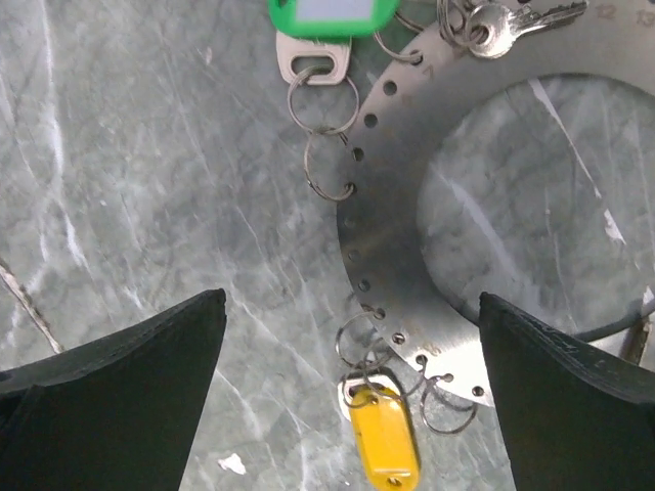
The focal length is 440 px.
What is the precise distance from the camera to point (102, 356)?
0.305 ft

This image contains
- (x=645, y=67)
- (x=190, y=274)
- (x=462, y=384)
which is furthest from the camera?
(x=190, y=274)

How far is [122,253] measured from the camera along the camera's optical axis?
0.19 meters

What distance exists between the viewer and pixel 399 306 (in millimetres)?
157

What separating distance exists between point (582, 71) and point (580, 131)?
0.02 m

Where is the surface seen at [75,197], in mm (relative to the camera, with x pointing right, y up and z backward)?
(-100, 19, -185)

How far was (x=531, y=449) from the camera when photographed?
97mm

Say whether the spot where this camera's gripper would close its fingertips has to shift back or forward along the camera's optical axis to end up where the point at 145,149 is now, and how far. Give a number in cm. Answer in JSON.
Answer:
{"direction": "forward", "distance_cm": 2.1}

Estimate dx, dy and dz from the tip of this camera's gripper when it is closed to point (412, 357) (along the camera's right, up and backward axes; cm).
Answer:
(2.4, -2.3, -1.2)

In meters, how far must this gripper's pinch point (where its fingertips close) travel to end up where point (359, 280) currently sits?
0.01

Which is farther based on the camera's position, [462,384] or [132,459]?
[462,384]

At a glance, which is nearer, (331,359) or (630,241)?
(630,241)

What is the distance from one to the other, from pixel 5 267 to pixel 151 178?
0.09 metres

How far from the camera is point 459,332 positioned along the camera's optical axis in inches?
6.03

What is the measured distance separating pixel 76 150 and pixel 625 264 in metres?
0.20

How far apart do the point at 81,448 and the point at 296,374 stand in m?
0.10

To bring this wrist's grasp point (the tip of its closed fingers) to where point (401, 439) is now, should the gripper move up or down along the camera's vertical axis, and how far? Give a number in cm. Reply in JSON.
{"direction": "down", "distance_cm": 5.6}

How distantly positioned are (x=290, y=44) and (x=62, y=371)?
0.362 feet

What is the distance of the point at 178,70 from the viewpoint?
0.16 metres

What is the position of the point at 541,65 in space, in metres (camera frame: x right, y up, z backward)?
(0.063, 0.053, -0.124)

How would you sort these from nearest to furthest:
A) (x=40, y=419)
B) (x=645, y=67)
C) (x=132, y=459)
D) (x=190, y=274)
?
(x=40, y=419)
(x=132, y=459)
(x=645, y=67)
(x=190, y=274)

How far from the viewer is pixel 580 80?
0.12 meters

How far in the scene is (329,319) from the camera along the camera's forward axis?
167 millimetres

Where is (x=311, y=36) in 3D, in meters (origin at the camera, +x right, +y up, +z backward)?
(-0.005, 0.064, -0.136)

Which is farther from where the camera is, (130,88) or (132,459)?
(130,88)

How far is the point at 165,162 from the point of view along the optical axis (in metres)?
0.17

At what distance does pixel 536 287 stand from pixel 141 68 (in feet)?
0.51
